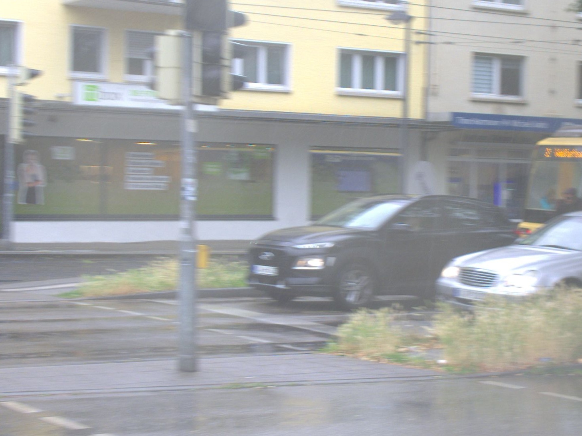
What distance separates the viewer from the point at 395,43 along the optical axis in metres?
39.4

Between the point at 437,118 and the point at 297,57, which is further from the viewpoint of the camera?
the point at 437,118

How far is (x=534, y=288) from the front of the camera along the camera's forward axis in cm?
1570

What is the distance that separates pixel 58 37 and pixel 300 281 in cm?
1762

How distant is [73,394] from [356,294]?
25.7 ft

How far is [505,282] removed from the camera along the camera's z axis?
51.9 feet

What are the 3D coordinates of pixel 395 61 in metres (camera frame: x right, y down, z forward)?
(2.99, -4.49, 39.61)

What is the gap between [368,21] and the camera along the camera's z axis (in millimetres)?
38752

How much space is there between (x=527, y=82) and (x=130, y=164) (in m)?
12.4

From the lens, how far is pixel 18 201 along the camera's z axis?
33188mm

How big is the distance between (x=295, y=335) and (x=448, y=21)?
88.3 feet

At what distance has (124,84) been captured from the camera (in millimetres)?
33215

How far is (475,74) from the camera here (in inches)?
1618

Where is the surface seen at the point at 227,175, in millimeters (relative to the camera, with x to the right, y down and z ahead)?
(-1684, -1131, 36345)

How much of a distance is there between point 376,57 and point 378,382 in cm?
2848

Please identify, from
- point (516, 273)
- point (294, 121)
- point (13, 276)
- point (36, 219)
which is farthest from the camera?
point (294, 121)

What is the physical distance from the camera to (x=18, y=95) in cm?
3299

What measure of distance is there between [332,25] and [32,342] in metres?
25.7

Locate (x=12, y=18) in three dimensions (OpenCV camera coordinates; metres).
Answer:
(-6.70, -4.77, 32.84)

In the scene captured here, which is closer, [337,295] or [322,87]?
[337,295]

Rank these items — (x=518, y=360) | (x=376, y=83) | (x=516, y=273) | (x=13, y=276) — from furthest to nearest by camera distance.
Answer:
(x=376, y=83)
(x=13, y=276)
(x=516, y=273)
(x=518, y=360)

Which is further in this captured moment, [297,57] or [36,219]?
[297,57]

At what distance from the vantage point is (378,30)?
39.1 m
